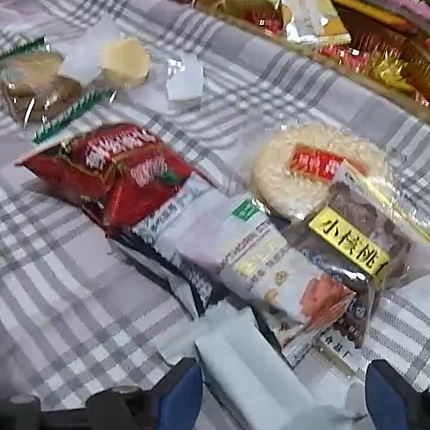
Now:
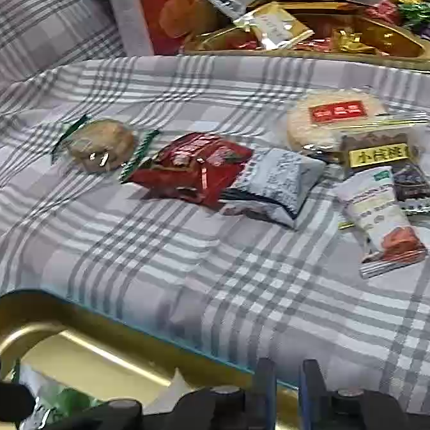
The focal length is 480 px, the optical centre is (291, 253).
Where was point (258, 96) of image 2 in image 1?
[249, 92]
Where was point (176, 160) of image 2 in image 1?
[89, 159]
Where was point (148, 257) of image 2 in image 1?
[1, 273]
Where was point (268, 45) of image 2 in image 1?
[291, 34]
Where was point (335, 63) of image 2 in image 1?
[358, 90]
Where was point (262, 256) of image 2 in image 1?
[134, 342]
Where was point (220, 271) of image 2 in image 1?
[71, 340]
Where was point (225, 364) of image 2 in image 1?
out of view
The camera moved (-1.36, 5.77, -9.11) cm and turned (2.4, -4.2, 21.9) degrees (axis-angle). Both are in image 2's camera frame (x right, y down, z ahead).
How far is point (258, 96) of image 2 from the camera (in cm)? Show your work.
In image 1: (249, 92)
Lens distortion: too large to triangulate
Depth ≈ 41.5 cm
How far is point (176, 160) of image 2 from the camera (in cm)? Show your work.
In image 1: (89, 159)
Lens distortion: too large to triangulate
Depth ≈ 30.3 cm
